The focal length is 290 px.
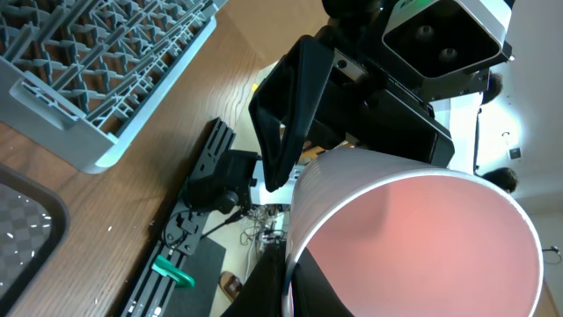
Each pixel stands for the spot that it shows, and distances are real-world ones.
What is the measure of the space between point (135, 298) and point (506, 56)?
1.544 feet

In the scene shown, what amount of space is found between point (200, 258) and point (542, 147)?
412.3cm

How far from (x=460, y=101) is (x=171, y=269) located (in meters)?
0.433

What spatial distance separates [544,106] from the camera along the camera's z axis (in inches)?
126.14

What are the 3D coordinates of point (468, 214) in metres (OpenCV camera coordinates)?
(0.068, 0.020, 0.104)

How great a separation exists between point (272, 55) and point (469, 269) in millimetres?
879

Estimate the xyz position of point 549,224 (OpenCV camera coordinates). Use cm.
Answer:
(328.9, 80.4, 350.4)

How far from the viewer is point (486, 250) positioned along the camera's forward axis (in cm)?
10.1

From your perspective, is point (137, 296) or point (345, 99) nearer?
point (345, 99)

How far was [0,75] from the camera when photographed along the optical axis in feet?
0.954

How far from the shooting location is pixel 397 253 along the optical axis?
135 millimetres

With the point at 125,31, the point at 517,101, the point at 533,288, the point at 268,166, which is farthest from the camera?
the point at 517,101

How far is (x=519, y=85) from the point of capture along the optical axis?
320.6 centimetres

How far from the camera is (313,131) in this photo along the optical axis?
0.667 feet

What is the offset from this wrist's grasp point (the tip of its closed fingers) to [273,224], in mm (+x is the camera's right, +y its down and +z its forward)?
(-75, 434, 1971)

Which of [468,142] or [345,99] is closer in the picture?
[345,99]

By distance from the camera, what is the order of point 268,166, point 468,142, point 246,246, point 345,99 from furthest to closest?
point 246,246, point 468,142, point 345,99, point 268,166

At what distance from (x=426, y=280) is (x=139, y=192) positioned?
0.447 metres

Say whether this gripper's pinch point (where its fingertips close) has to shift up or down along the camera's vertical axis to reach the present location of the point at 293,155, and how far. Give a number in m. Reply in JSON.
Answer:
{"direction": "up", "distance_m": 0.035}

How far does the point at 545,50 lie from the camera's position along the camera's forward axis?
2.866 m

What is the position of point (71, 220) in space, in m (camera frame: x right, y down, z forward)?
(-0.278, 0.080, 0.371)

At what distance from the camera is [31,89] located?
30.6 centimetres

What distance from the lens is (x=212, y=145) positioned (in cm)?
59.6

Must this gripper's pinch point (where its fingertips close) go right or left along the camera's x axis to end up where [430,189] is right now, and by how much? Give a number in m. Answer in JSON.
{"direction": "right", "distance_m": 0.060}

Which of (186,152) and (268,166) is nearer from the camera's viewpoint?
(268,166)

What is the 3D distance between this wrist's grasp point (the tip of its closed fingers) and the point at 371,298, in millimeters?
61

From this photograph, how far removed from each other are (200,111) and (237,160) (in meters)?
0.239
